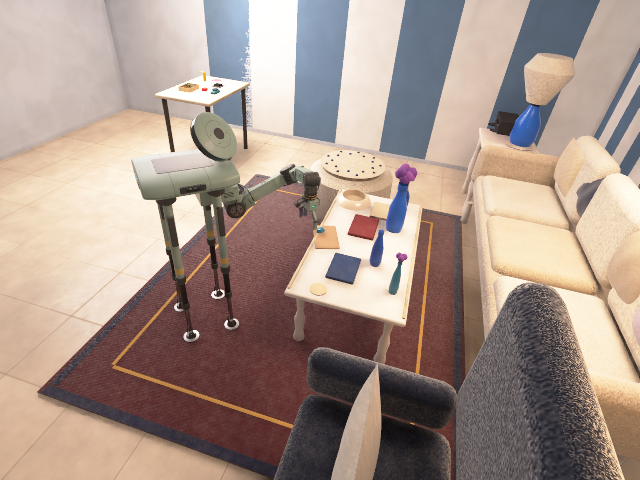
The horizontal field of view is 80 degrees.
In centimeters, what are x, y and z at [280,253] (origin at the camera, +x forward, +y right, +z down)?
(306.1, -32.0, 10.9)

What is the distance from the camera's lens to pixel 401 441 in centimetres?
143.9

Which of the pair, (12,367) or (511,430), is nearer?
(511,430)

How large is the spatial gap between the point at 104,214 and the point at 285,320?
6.652 feet

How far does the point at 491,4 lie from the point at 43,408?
4747 millimetres

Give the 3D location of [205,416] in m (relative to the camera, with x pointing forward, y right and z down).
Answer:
(1.942, -0.588, 0.906)

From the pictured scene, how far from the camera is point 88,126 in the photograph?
4.91 m

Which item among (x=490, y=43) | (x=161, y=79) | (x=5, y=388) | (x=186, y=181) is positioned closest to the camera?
(x=186, y=181)

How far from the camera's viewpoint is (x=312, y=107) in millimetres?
4759

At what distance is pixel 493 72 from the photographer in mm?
3995

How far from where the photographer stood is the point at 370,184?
3.23 meters

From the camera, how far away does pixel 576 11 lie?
3.54 m

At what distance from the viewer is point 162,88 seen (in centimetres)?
521.1

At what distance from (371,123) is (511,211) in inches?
92.31

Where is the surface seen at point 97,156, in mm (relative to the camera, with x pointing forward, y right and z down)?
(4241, -2495, -936)

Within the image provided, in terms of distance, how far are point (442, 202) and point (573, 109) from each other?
1.69m

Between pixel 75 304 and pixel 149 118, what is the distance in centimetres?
360.5

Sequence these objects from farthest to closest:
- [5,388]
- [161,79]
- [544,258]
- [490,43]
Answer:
[161,79] → [490,43] → [544,258] → [5,388]

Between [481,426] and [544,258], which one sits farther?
[544,258]

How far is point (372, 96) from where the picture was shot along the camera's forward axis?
4.48 m

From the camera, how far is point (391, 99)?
4.44 metres

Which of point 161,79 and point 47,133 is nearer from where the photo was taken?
point 47,133

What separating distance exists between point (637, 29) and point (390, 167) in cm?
257.2
